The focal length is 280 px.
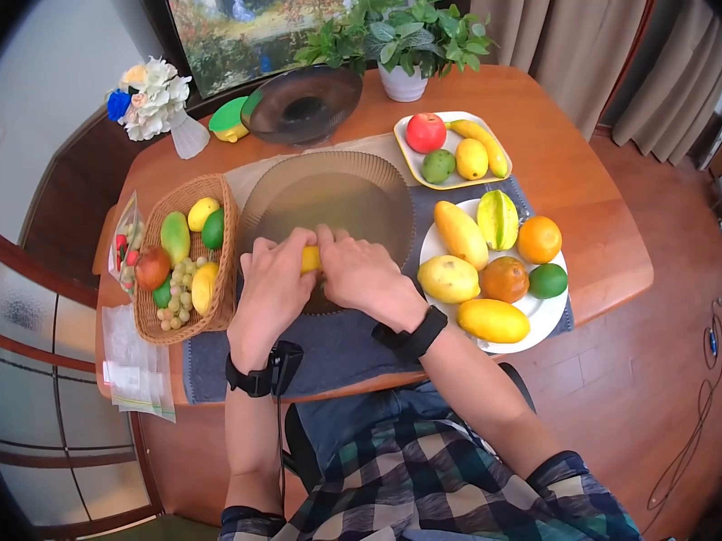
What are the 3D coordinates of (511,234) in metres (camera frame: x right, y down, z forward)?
(0.226, -0.054, 0.373)

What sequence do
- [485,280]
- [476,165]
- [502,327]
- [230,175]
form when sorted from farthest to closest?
[230,175] > [476,165] > [485,280] > [502,327]

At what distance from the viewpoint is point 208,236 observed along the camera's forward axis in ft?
1.383

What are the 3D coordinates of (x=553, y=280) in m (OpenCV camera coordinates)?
(0.275, 0.015, 0.330)

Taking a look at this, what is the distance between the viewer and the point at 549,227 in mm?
333

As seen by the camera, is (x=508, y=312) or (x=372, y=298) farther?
(x=508, y=312)

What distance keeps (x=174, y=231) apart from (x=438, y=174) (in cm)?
48.3

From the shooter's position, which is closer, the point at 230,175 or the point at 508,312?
the point at 508,312

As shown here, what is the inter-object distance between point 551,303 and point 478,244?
16.1cm

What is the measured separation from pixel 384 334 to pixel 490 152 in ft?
1.193

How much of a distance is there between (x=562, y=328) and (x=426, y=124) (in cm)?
42.4

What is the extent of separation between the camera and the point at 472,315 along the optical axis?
317mm

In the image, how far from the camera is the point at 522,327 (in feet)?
1.048

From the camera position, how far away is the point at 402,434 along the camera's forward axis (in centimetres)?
39.6

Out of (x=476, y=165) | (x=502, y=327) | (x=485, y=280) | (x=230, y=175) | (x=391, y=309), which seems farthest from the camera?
(x=230, y=175)

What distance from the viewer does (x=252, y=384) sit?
26.0 cm

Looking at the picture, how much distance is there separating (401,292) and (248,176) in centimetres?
42.2

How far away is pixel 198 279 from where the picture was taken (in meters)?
0.377

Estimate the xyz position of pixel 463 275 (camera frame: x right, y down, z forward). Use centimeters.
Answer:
(13.0, 0.6, 33.7)

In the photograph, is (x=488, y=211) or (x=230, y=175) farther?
(x=230, y=175)

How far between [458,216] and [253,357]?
314 mm

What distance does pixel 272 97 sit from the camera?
0.506 metres

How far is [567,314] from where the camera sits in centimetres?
36.6
